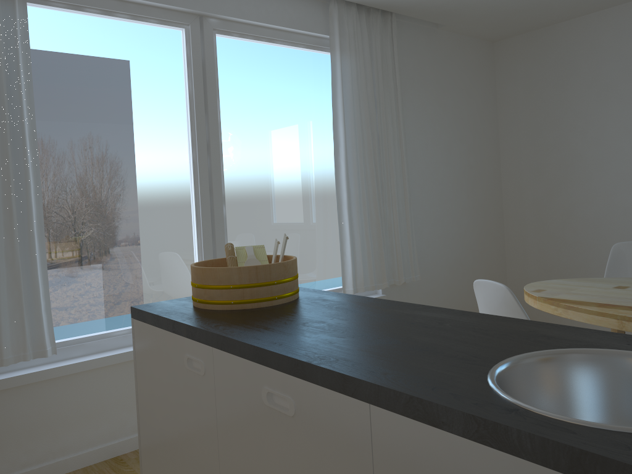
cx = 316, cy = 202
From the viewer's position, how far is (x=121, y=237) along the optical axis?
304 cm

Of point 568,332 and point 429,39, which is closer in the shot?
point 568,332

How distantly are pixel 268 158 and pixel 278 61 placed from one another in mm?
684

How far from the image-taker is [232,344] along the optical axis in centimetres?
138

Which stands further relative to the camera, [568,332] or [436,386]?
[568,332]

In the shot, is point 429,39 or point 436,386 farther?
point 429,39

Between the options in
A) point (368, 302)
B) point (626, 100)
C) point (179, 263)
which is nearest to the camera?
point (368, 302)

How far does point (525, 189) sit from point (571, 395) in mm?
4233

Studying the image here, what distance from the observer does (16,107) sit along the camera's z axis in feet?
8.54

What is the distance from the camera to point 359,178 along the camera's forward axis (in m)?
3.94

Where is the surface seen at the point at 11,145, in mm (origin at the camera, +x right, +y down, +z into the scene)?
(-1451, -270, 2603)

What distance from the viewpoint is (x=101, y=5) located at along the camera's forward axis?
2.98 m

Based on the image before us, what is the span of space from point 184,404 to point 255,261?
0.58 m

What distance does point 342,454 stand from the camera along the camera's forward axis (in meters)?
1.06

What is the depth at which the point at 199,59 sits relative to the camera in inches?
131

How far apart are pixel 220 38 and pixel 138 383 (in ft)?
7.51

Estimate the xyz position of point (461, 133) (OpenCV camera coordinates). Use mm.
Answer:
(1300, -619, 4865)

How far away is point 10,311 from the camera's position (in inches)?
98.6

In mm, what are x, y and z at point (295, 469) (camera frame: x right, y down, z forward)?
(-45, 582, 1189)

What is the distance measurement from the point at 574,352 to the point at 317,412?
53cm

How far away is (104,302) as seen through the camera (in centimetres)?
297

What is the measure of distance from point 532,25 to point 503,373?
4.44 meters

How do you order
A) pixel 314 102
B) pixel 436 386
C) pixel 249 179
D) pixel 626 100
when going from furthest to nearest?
pixel 626 100 > pixel 314 102 > pixel 249 179 > pixel 436 386
